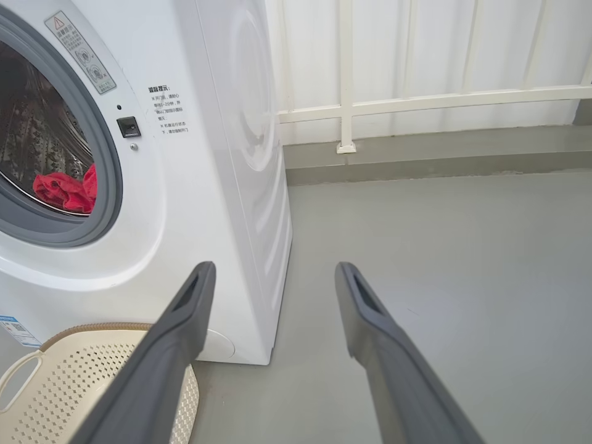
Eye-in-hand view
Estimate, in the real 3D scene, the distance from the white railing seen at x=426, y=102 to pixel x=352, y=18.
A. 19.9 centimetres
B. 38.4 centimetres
B.
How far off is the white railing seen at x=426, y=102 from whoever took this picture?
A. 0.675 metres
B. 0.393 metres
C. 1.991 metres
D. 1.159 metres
D.
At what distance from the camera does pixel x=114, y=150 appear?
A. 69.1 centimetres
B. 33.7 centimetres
B.
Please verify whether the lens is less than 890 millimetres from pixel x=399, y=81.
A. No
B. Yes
A.
